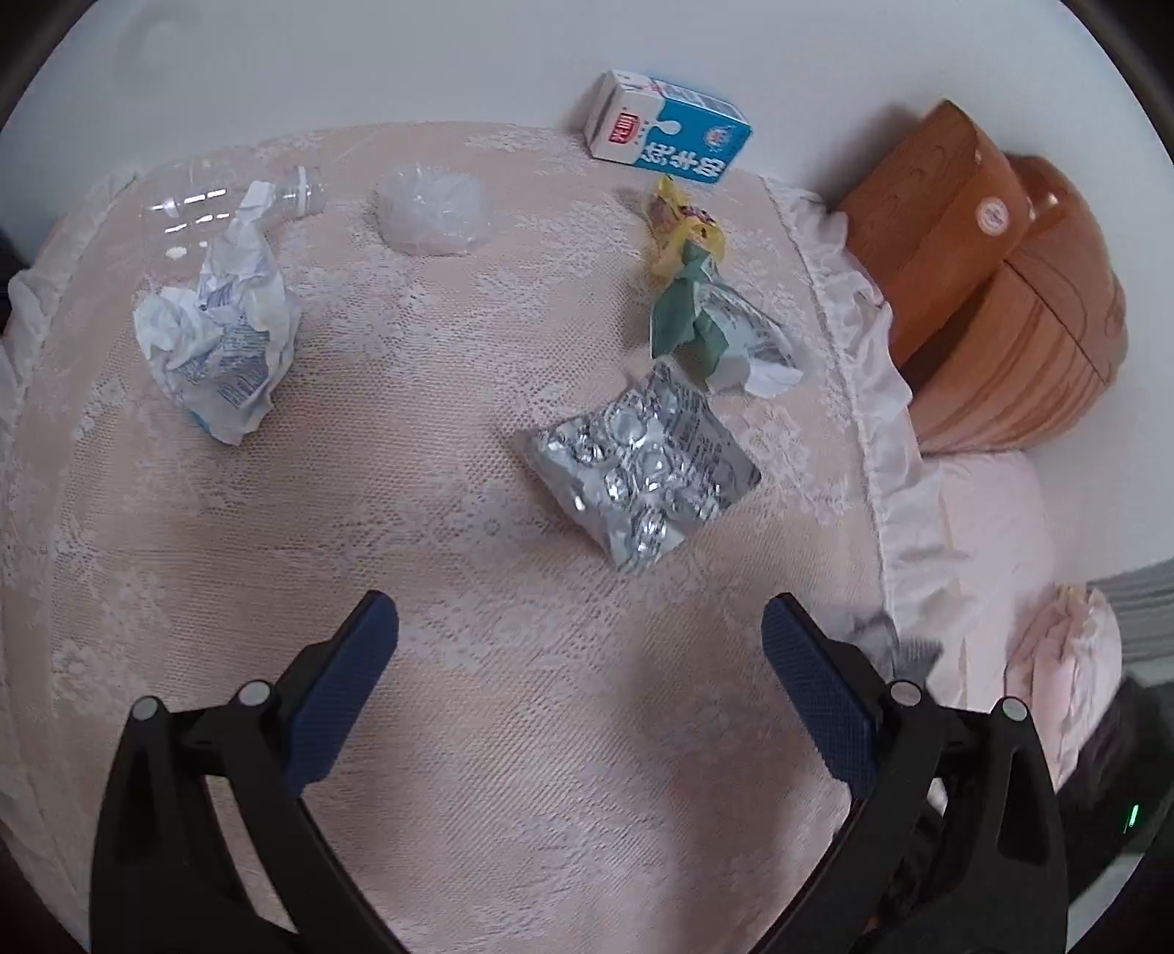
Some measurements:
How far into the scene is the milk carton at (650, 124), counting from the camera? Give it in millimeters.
About 226 mm
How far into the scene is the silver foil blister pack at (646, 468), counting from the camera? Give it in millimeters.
About 200 mm
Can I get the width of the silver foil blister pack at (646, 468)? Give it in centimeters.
About 7.5 cm
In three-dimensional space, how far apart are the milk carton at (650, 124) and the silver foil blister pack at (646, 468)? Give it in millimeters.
About 228 mm
